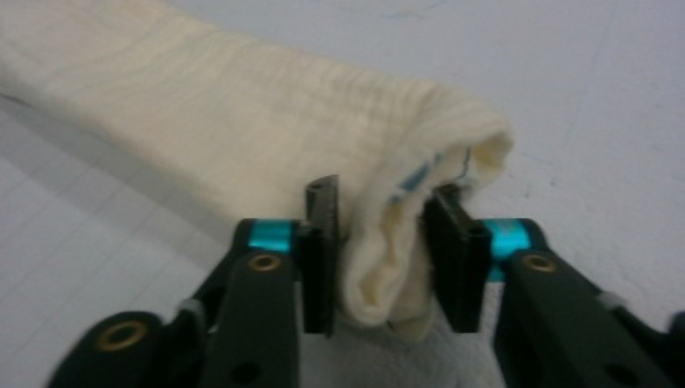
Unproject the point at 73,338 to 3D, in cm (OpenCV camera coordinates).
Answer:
(-8.0, 4.3, 10.4)

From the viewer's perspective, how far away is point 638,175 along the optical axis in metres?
0.115

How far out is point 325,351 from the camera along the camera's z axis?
9.6 cm

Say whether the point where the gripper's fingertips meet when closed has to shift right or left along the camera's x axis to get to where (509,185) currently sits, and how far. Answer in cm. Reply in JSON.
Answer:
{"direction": "right", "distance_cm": 4.7}

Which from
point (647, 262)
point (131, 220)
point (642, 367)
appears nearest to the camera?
point (642, 367)

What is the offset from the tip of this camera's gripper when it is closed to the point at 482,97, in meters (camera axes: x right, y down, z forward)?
(0.047, -0.045, 0.027)

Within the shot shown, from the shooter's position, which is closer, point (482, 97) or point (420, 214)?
point (420, 214)

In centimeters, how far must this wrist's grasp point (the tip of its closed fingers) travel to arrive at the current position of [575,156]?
7.6

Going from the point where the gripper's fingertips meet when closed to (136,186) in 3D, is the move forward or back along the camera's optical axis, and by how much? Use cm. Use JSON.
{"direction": "forward", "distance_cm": 1.9}

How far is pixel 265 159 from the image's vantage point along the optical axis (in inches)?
4.12

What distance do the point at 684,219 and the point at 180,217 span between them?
0.162 m

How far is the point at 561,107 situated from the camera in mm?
133

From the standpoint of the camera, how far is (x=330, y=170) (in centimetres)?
10.2

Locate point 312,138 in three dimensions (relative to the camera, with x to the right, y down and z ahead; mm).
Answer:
(-9, -17, 107)

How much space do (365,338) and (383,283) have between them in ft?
0.088

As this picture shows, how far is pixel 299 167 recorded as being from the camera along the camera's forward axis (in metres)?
0.103

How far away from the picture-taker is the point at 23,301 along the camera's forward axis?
0.111 metres

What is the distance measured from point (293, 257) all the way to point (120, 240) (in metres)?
0.084

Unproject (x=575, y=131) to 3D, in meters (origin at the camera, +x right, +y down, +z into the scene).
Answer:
(0.085, -0.022, 0.127)

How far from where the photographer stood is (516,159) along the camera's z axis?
12.3 cm

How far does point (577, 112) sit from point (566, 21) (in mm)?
57

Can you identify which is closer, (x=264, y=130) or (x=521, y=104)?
(x=264, y=130)

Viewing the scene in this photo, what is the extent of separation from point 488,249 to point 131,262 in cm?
10.9

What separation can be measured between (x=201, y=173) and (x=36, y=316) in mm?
70

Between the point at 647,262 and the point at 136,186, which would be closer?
the point at 647,262

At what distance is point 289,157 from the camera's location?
0.344 feet

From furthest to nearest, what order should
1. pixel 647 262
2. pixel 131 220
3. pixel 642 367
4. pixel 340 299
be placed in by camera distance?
pixel 131 220
pixel 647 262
pixel 340 299
pixel 642 367
